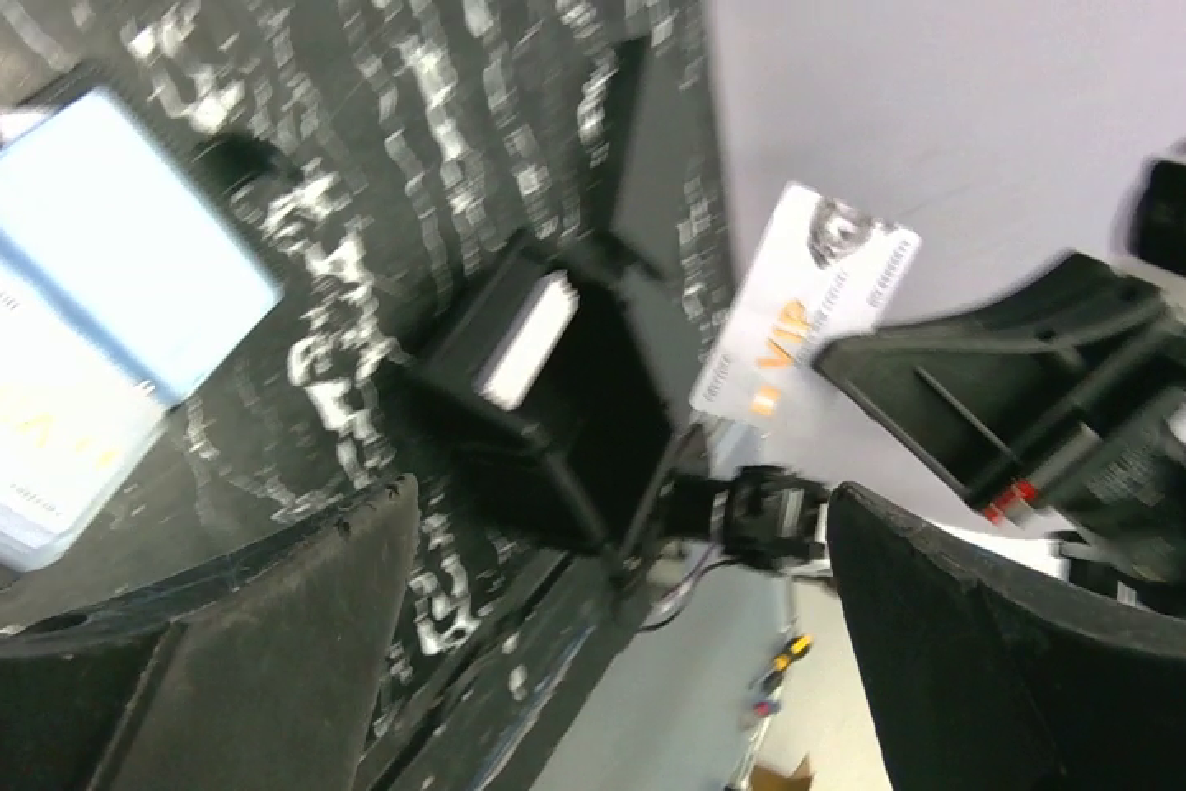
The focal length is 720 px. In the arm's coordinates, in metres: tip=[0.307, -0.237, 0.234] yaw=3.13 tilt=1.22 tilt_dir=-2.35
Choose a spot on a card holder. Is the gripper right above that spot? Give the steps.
Card holder: pixel (94, 379)
Spot straight below the gripper: (104, 415)
Offset right in the picture: about -0.001 m
Offset up in the picture: about 0.013 m
Picture right, in the arm's axes = (cos(yaw), sin(yaw)) = (cos(3.13), sin(3.13)) = (-1.000, 0.012)
Picture up, in the arm's axes = (-sin(yaw), cos(yaw)) = (-0.012, -1.000)
Move = offset right * picture right + offset up * picture up = -0.001 * (-1.000, 0.012) + 0.013 * (-0.012, -1.000) = (0.001, -0.013) m
Target = tip + move = (0.307, -0.237) + (0.001, -0.013) = (0.308, -0.250) m
Distance to move = sqrt(0.001^2 + (-0.013)^2) = 0.013 m
Lined up (within 0.02 m)? 0.013 < 0.02, so yes
